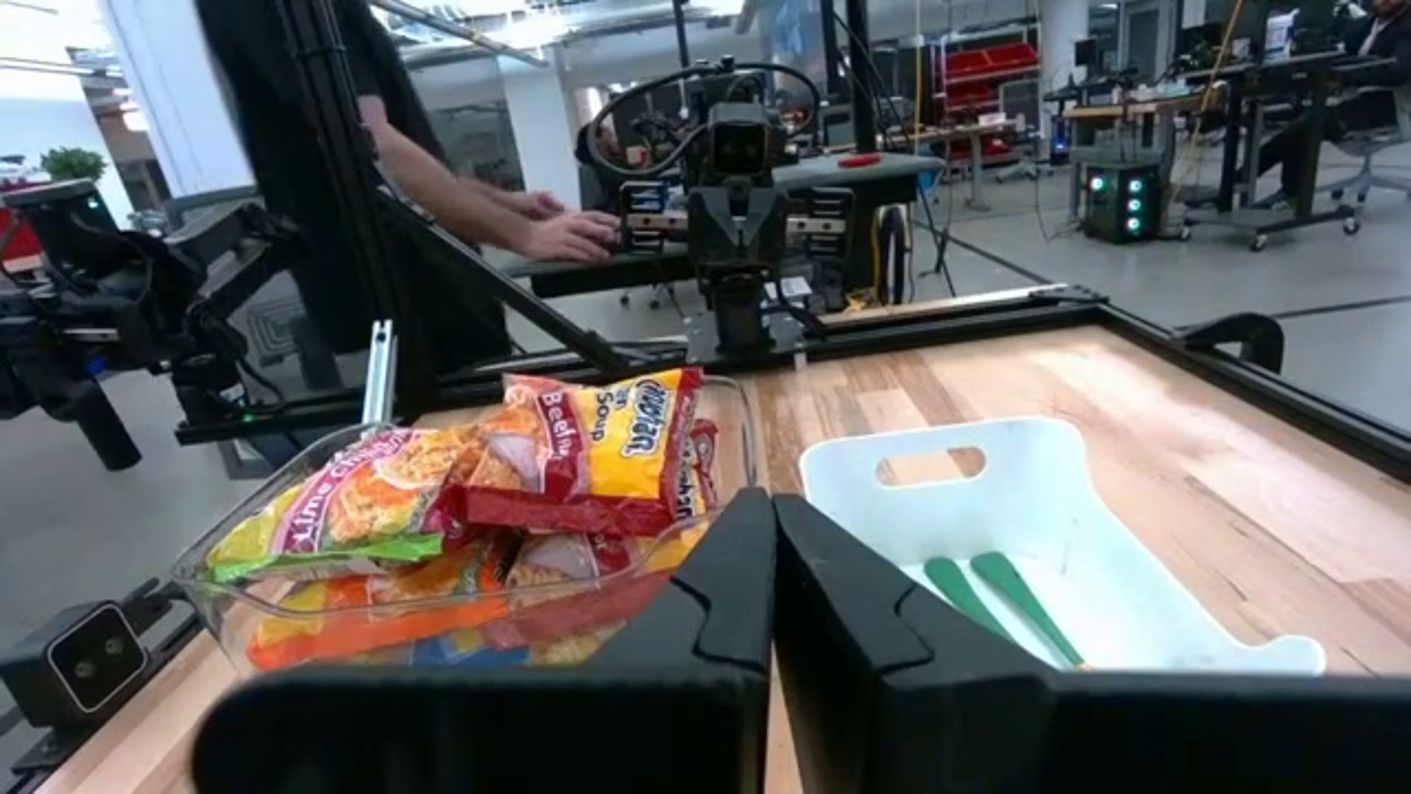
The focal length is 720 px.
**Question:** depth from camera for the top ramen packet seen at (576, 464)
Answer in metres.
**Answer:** Approximately 0.316 m.

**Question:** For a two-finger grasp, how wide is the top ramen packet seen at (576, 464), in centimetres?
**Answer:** Approximately 9.2 cm.

